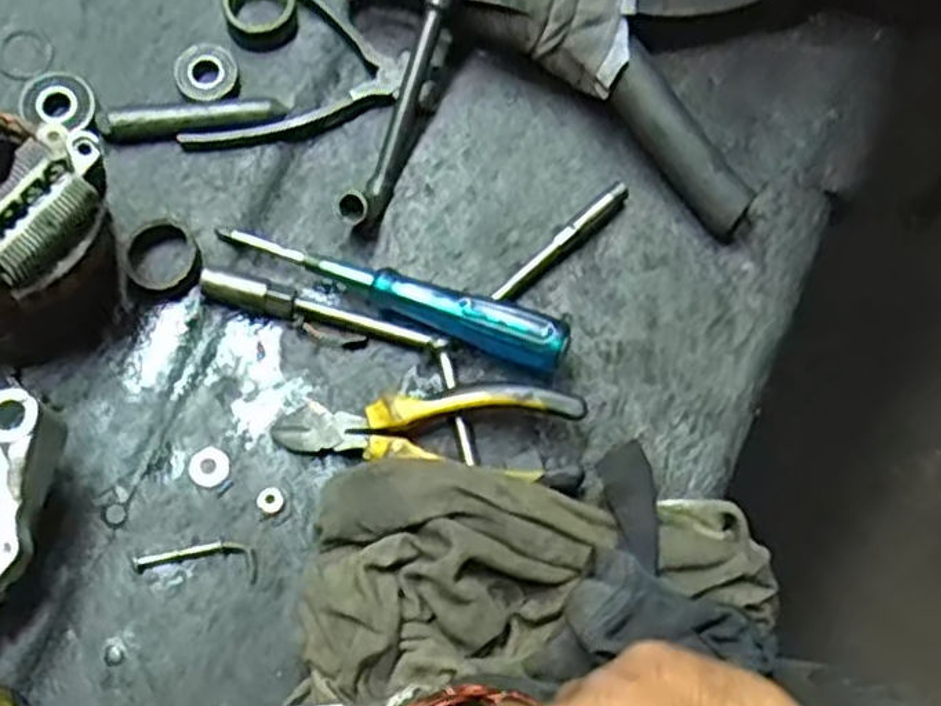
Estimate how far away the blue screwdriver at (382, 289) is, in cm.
47.8
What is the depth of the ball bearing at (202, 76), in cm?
51.3
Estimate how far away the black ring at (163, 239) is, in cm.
48.8
